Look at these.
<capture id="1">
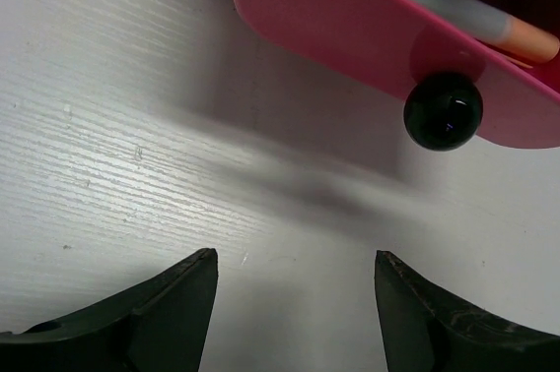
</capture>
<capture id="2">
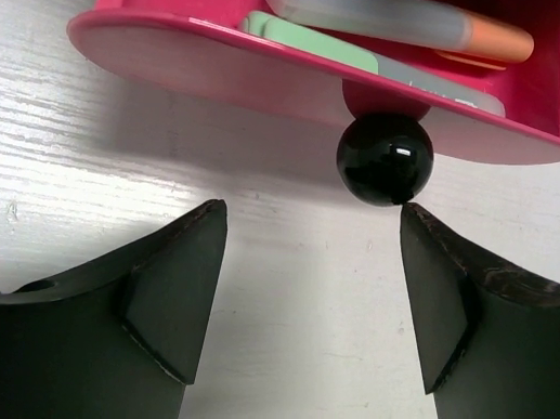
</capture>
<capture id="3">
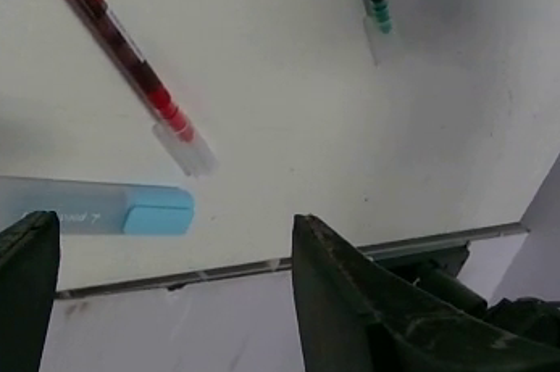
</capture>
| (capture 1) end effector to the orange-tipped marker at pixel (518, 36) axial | 4.0 inches |
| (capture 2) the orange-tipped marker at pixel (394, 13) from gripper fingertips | 2.9 inches |
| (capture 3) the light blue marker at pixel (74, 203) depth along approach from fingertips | 2.8 inches |
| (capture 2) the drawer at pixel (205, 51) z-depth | 3.8 inches |
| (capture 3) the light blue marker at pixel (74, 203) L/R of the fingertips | Left |
